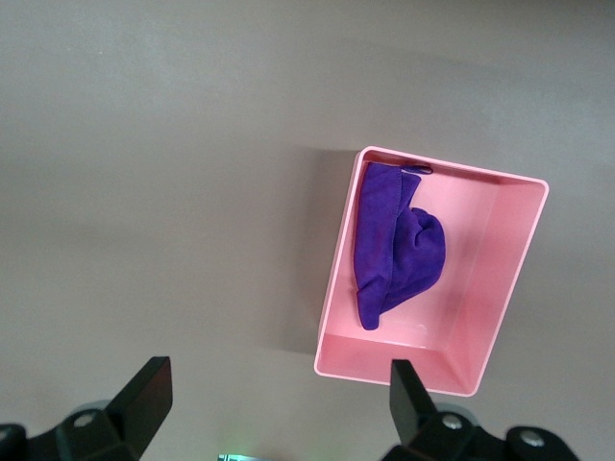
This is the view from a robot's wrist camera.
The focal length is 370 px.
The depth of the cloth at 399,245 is 54 cm.
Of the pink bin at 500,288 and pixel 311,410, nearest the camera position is the pink bin at 500,288.
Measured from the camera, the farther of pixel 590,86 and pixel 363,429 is pixel 363,429.
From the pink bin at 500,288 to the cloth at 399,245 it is 15 cm.
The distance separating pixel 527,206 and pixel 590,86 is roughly 21 cm.
